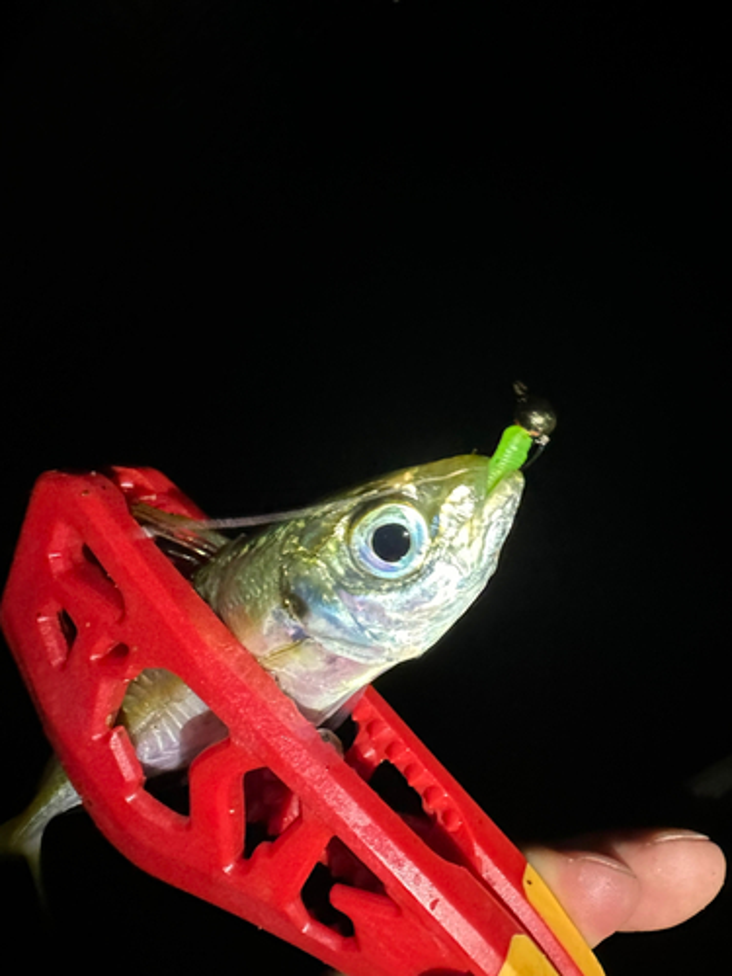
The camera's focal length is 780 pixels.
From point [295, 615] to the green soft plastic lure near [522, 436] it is 5.1 centimeters.
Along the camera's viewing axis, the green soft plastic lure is 12.5 centimeters out.
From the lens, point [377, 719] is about 15.8 centimeters away.
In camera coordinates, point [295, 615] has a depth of 13.9 centimeters.
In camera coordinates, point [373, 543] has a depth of 13.0 centimeters.
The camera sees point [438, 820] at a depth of 15.0 centimeters.
